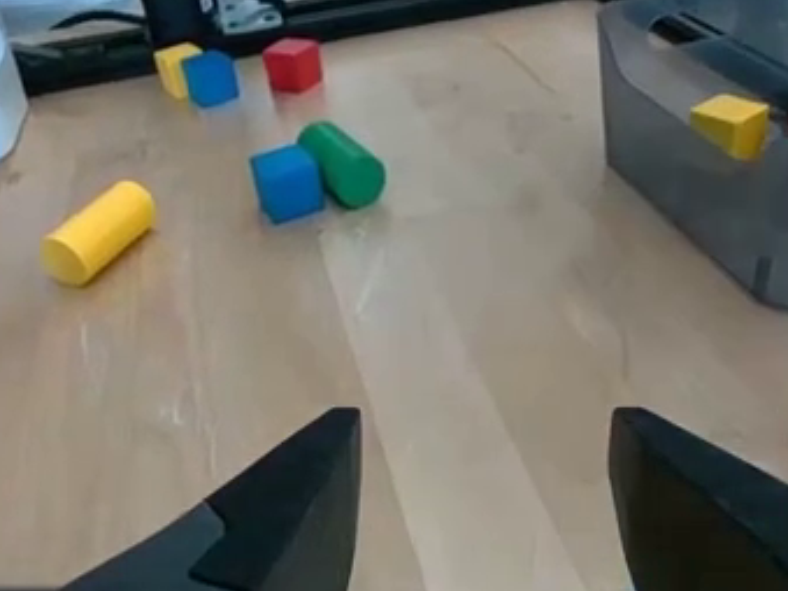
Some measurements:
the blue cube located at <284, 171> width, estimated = 3.5 cm
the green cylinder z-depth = 41.1 cm
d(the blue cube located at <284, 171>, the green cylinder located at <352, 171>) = 3.6 cm
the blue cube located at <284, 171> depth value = 40.6 cm
